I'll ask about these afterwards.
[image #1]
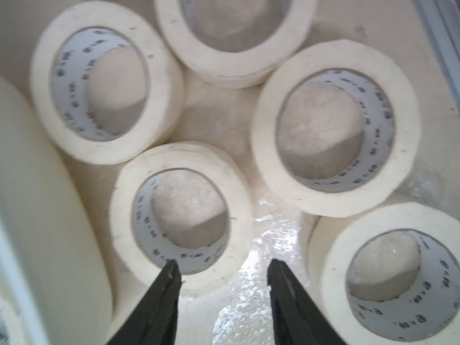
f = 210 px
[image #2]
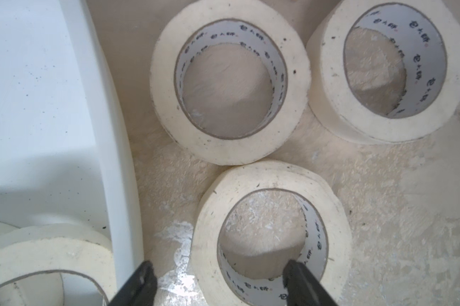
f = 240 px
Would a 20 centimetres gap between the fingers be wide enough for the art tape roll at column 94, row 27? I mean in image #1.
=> yes
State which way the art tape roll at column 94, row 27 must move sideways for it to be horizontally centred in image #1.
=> right
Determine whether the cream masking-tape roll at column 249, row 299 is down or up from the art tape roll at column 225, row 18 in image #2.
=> down
